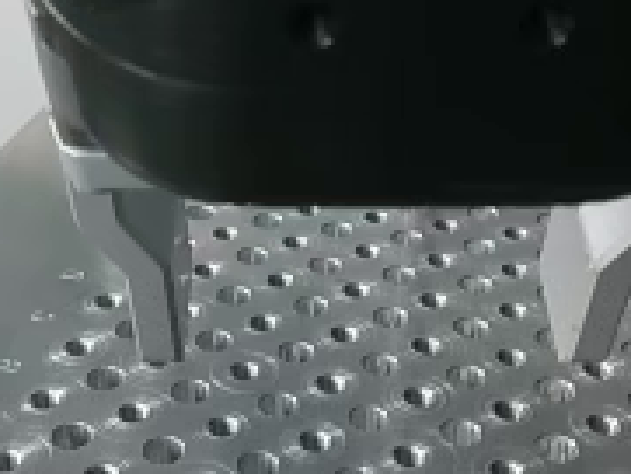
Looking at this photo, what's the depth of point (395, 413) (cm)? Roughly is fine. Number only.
23
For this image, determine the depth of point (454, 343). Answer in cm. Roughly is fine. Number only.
25
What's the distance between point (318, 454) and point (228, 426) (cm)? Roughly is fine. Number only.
2
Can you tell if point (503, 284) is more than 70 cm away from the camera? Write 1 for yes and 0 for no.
0
